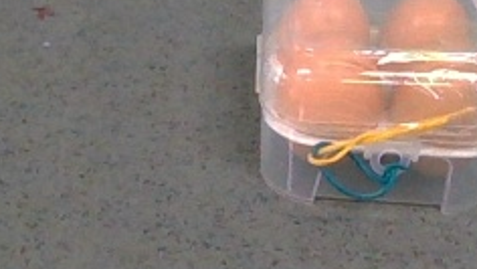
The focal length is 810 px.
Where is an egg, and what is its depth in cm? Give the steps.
Position in the image: (326, 17)
Endpoints: (285, 15), (366, 15)
Span in pixels = 366 − 285 = 81 px
Physical span ≈ 3.5 cm
Distance = focal length × physical span ÷ span in pixels = 810 × 3.5 ÷ 81 = 35.0 cm
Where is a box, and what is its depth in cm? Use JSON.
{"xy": [385, 65], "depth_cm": 30.3}
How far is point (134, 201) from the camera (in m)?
0.32
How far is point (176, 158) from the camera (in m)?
0.35
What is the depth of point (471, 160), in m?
0.31
